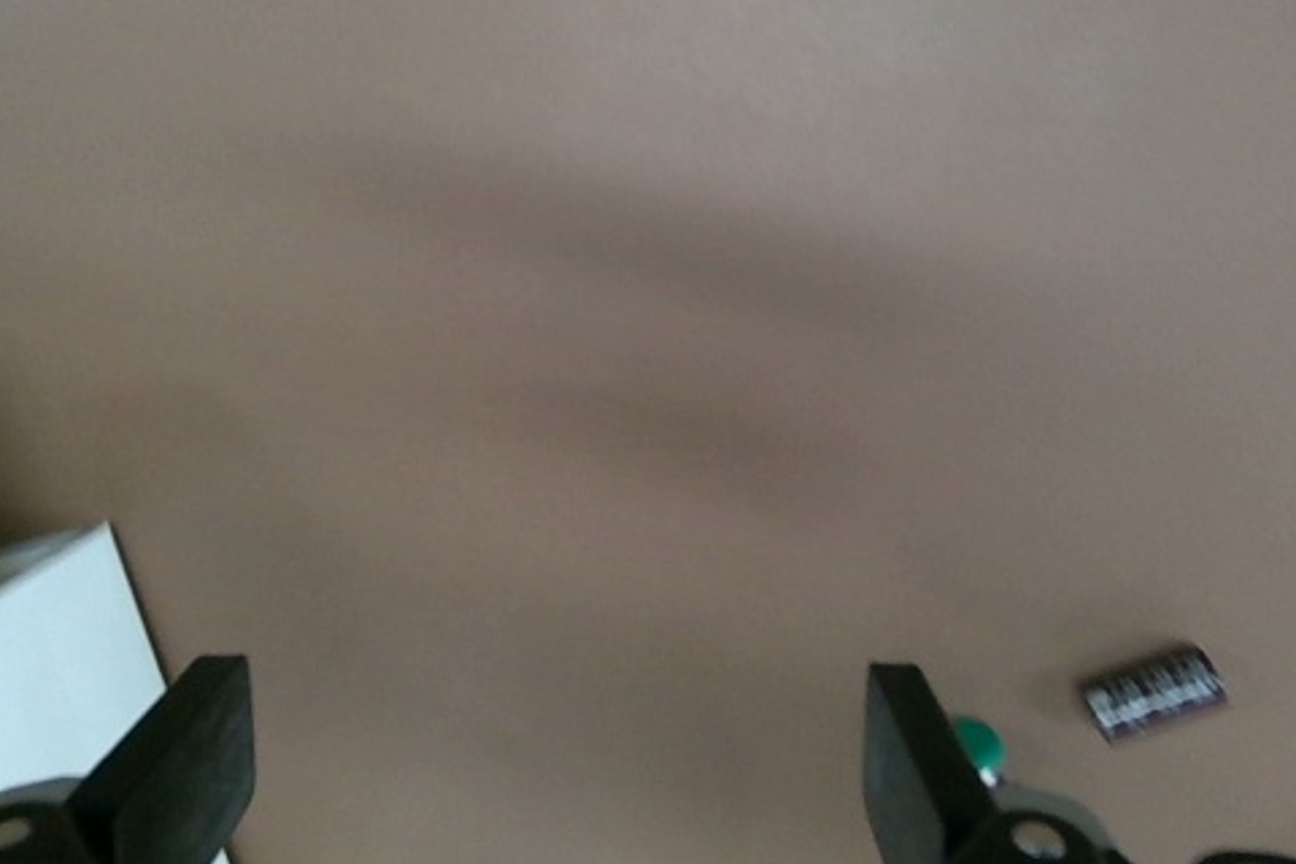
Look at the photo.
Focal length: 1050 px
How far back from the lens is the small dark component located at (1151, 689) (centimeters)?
It's roughly 50.8 cm from the lens.

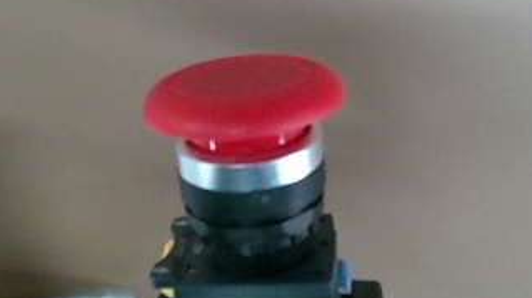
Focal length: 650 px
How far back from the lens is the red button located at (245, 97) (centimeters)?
It's roughly 12.9 cm from the lens.

